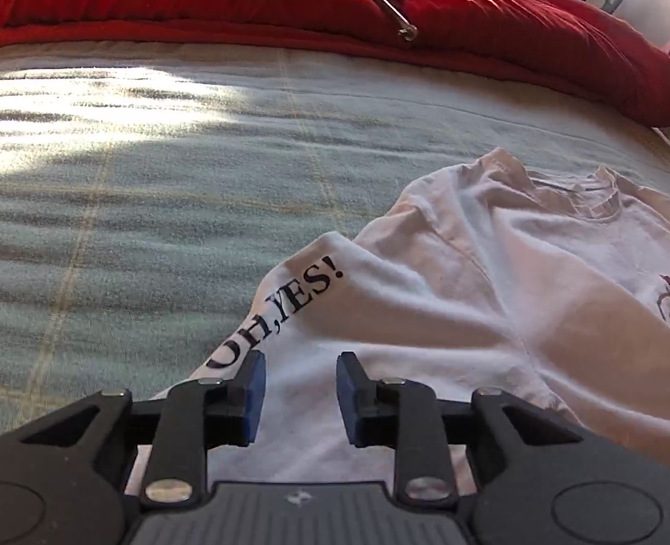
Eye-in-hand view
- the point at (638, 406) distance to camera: 19.8 cm
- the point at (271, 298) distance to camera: 21.1 cm
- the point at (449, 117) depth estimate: 45.0 cm
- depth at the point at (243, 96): 39.4 cm
